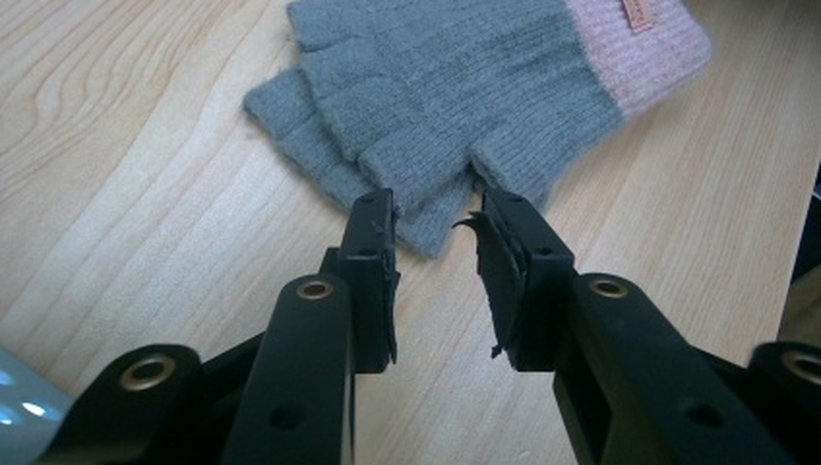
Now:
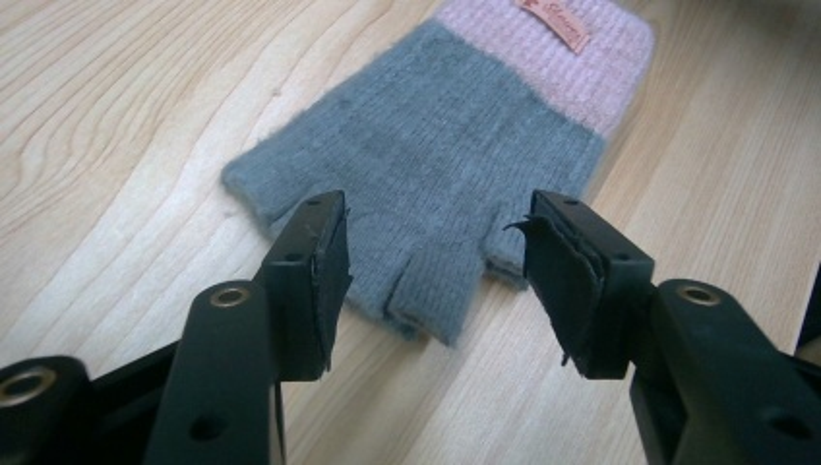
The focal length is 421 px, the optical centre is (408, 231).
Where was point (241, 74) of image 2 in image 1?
[253, 20]
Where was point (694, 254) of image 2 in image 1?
[701, 188]
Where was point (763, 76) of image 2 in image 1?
[759, 23]
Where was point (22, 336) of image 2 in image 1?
[53, 272]
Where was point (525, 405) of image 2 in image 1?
hidden
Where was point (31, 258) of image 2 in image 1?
[56, 198]
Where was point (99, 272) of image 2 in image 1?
[125, 210]
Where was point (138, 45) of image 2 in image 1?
out of view
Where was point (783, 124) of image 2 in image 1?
[779, 68]
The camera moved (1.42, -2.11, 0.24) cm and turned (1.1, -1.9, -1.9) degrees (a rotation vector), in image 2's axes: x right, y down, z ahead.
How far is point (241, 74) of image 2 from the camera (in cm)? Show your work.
Match in image 1: (253, 20)
Lens distortion: small
With the camera's turn undone = (253, 20) rotated by (-1.1, 1.9, 1.9) degrees = (277, 28)
Shift in y = 28 − 74 = -46 px
Pixels from centre = 28 − 231 = -203 px
Depth = (focal length × move down − pixels from centre × move ahead) ÷ shift = (421 × (-2.11) − (-203) × 0.24) ÷ (-46) = (-888.31 − (-48.72)) ÷ (-46) = -839.59 ÷ (-46) = 18.3 cm
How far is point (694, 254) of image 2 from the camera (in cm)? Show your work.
Match in image 1: (701, 188)
Lens distortion: small
With the camera's turn undone = (701, 188) rotated by (-1.1, 1.9, 1.9) degrees = (723, 205)
Shift in y = 205 − 254 = -49 px
Pixels from centre = 205 − 231 = -26 px
Depth = (focal length × move down − pixels from centre × move ahead) ÷ shift = (421 × (-2.11) − (-26) × 0.24) ÷ (-49) = (-888.31 − (-6.24)) ÷ (-49) = -882.07 ÷ (-49) = 18.0 cm
